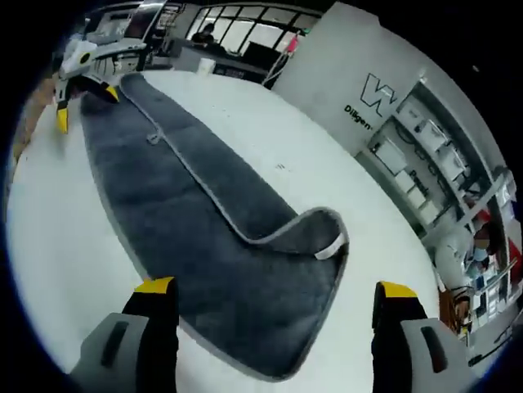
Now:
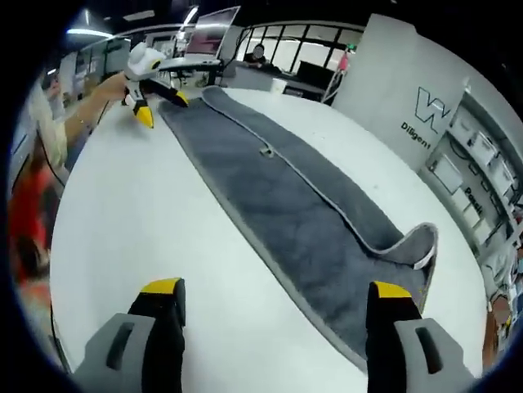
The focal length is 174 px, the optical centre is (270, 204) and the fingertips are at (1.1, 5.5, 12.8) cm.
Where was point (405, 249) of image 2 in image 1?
[296, 238]
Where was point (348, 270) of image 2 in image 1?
[212, 263]
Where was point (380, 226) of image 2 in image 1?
[266, 211]
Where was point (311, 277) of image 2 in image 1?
[166, 270]
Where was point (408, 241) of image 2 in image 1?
[296, 229]
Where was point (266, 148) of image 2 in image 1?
[155, 134]
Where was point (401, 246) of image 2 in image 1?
[287, 234]
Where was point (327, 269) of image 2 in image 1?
[185, 262]
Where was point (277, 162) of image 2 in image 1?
[160, 148]
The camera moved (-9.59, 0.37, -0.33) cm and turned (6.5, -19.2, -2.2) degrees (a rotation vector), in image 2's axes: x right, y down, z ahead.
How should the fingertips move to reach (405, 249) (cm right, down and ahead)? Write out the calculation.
Match in image 1: (296, 238)
Lens distortion: too large to triangulate
Depth ≈ 18.7 cm
Right of the camera ≈ 19.3 cm
Down from the camera ≈ 6.4 cm
Offset = (right, down, depth) - fingertips = (19.3, 6.4, 18.7) - (1.1, 5.5, 12.8) = (18.2, 0.9, 5.9) cm
Would closing now pinch that exact spot? no
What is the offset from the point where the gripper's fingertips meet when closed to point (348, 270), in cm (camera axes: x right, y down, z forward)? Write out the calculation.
Match in image 1: (212, 263)
Lens distortion: too large to triangulate
Depth ≈ 17.3 cm
Right of the camera ≈ 8.8 cm
Down from the camera ≈ 7.5 cm
Offset = (right, down, depth) - fingertips = (8.8, 7.5, 17.3) - (1.1, 5.5, 12.8) = (7.7, 2.0, 4.5) cm
Would closing now pinch that exact spot? no
